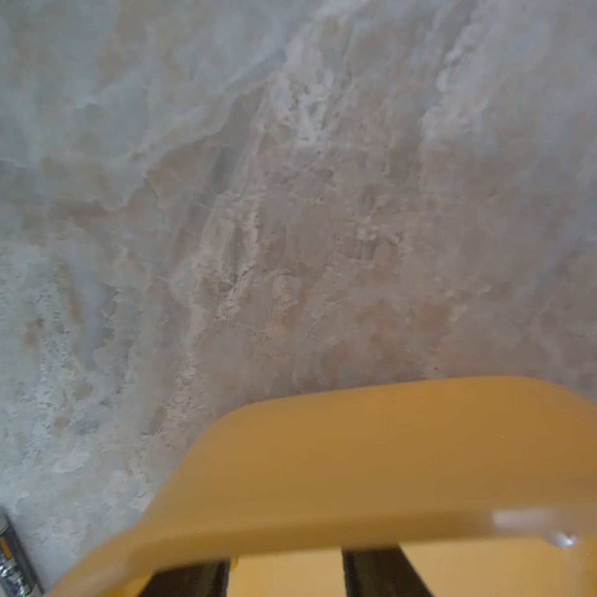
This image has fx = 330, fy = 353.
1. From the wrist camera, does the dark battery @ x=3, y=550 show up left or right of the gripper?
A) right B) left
B)
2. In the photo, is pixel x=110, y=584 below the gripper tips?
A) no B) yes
B)
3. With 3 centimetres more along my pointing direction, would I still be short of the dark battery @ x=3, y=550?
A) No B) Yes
A)
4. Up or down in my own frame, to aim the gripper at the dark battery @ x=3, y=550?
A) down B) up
A)
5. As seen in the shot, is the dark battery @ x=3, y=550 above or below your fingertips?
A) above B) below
B)
